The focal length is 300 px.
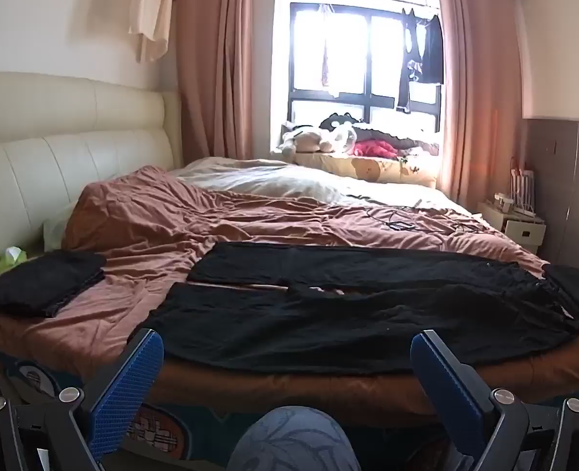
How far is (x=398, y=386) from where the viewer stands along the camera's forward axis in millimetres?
364

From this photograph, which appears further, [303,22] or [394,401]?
[303,22]

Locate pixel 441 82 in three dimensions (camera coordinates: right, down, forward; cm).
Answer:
(123.6, -124.9, 195.8)

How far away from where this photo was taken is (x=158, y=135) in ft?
5.575

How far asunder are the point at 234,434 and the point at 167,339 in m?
0.195

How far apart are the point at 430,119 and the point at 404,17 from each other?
3.358 ft

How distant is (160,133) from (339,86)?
163.1 cm

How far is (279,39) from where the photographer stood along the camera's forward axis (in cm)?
181.2

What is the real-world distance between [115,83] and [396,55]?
2321 mm

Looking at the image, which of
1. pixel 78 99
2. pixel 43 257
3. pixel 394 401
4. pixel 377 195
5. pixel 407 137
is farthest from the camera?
pixel 407 137

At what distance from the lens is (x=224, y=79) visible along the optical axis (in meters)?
1.732

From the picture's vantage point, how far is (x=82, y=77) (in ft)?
3.164

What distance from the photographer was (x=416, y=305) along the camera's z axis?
1.809 feet

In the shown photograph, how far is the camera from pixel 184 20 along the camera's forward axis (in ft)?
5.256

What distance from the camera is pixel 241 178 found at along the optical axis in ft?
4.924

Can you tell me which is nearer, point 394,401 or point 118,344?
point 394,401

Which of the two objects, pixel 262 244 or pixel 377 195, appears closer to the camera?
pixel 262 244

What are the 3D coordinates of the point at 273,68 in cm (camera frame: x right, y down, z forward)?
(-10.3, -110.9, 175.3)

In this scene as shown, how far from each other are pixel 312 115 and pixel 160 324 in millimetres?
2591

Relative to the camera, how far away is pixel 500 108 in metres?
1.633

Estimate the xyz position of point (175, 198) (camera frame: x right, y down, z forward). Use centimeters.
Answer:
(-45.8, -14.9, 112.6)

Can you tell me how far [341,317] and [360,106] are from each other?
2.494 meters

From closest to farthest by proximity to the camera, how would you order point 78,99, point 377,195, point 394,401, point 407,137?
1. point 394,401
2. point 78,99
3. point 377,195
4. point 407,137
